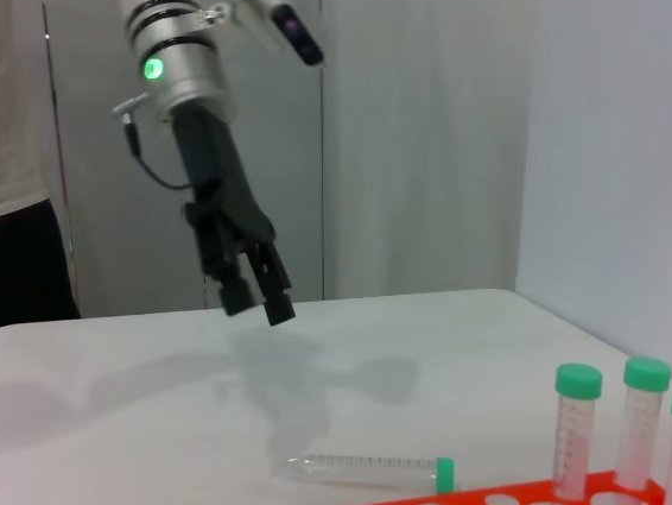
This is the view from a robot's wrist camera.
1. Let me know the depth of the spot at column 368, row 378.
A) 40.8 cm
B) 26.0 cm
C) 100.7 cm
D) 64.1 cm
D)
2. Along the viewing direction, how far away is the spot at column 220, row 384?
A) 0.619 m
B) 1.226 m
A)
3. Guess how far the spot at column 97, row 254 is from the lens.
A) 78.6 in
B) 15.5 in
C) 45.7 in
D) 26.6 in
A)
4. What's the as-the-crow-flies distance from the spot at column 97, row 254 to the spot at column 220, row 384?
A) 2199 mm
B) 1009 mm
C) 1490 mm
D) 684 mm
C)
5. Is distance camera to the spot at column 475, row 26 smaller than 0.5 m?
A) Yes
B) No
B)
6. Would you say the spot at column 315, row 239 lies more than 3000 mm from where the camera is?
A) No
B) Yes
A)
